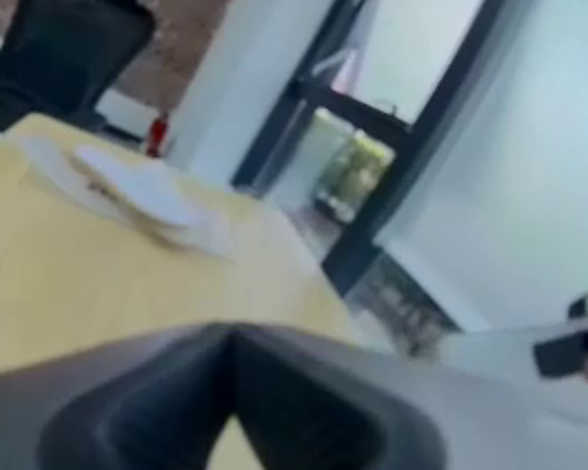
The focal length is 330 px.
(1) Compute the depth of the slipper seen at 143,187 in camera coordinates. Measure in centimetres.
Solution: 44.8
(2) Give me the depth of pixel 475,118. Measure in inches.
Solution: 36.0
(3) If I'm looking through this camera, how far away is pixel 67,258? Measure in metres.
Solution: 0.317
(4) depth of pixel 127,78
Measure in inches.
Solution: 85.4
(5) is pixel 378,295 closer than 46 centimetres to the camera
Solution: no
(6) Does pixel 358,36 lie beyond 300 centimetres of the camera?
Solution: no
